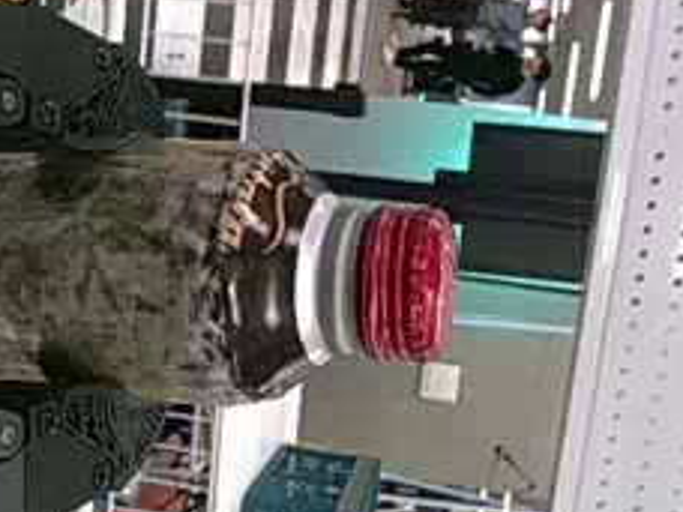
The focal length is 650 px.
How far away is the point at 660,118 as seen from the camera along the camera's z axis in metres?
0.399

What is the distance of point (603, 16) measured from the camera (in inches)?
270.00

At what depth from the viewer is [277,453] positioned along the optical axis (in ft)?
5.064

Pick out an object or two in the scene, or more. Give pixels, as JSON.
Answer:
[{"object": "dark bottle", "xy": [94, 270]}]

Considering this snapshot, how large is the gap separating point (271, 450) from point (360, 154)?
1068 mm

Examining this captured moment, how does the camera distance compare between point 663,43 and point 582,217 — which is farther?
point 582,217

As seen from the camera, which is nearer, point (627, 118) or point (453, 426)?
point (627, 118)

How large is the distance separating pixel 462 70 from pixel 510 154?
5.789 metres

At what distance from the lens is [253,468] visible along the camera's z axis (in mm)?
1380

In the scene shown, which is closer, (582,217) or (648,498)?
(648,498)

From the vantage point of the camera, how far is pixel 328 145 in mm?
2213

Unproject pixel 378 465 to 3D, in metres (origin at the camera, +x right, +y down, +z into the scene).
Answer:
(0.092, 0.503, 1.545)

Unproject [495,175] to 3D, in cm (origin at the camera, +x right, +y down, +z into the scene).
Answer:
(32.5, -17.0, 134.4)

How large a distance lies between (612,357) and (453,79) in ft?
22.260

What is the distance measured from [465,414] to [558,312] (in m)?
0.450

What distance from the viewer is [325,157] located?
221.3 cm

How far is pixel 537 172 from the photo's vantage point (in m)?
1.318

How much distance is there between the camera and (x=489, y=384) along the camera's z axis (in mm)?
2078
